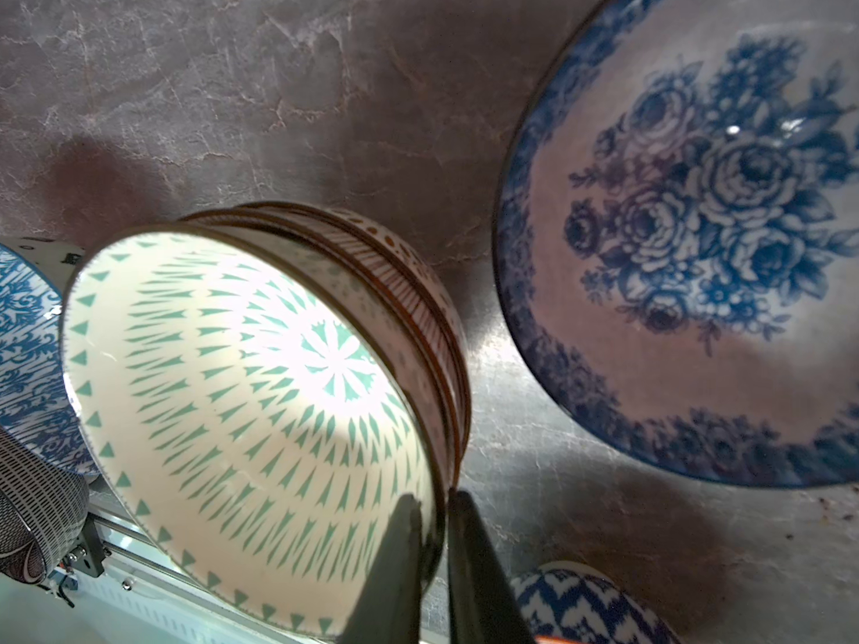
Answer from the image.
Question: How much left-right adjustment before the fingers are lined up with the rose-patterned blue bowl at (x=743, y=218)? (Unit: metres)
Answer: right: 0.097 metres

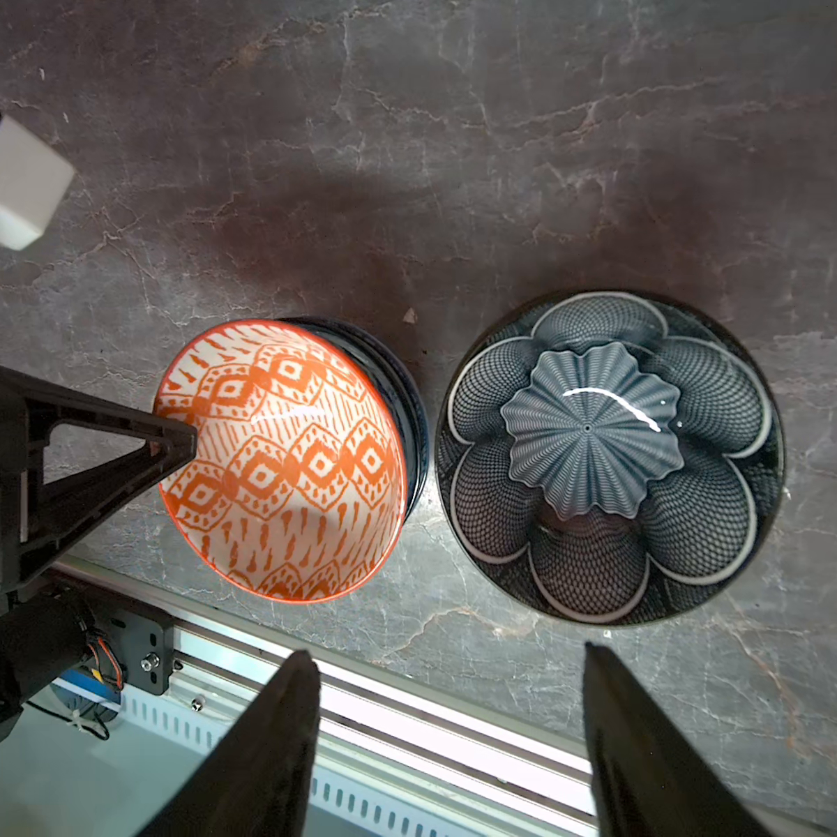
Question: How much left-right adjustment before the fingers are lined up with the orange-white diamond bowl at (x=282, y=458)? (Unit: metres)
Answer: left: 0.086 metres

